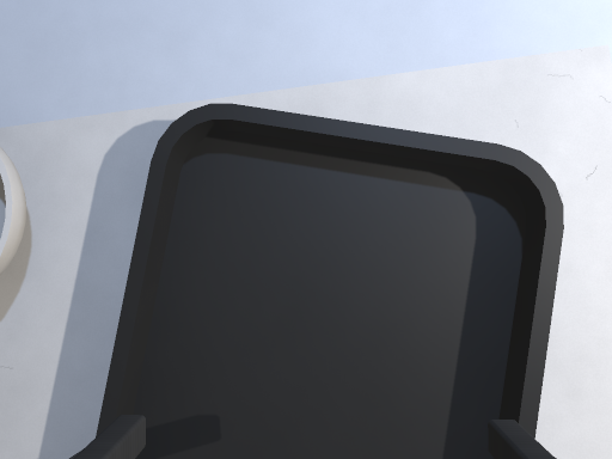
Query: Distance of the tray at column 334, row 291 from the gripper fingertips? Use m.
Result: roughly 0.080 m
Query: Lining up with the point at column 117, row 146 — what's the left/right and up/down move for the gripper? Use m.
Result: left: 0.104 m, up: 0.108 m
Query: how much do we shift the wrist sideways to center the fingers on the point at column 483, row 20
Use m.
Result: right: 0.086 m
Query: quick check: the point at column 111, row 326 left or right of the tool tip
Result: left
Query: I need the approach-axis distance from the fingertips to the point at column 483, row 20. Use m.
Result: roughly 0.080 m
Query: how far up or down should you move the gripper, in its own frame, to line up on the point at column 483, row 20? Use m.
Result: up: 0.171 m
